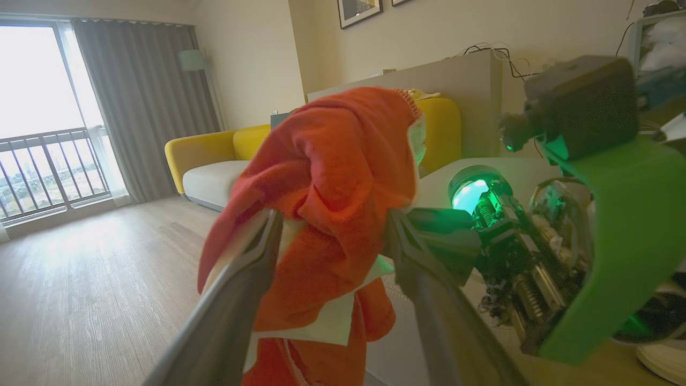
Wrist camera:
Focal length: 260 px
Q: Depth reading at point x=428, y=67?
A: approximately 1.51 meters
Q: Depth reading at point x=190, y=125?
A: approximately 3.31 meters
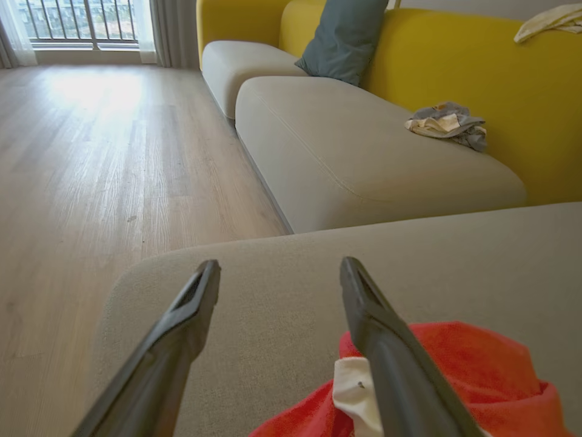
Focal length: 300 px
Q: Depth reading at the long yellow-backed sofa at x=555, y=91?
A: approximately 0.71 meters
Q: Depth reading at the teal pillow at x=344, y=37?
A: approximately 1.28 meters
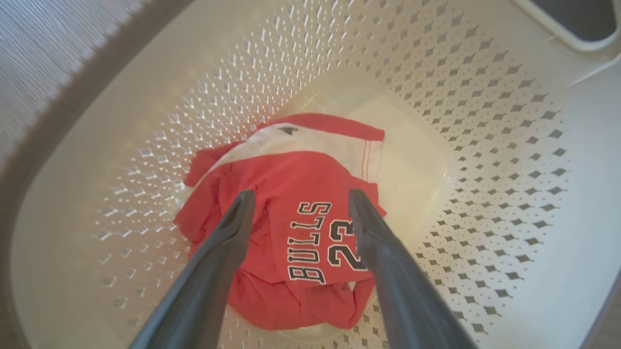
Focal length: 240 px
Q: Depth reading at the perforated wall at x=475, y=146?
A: approximately 0.21 meters
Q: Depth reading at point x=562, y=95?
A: approximately 0.14 meters
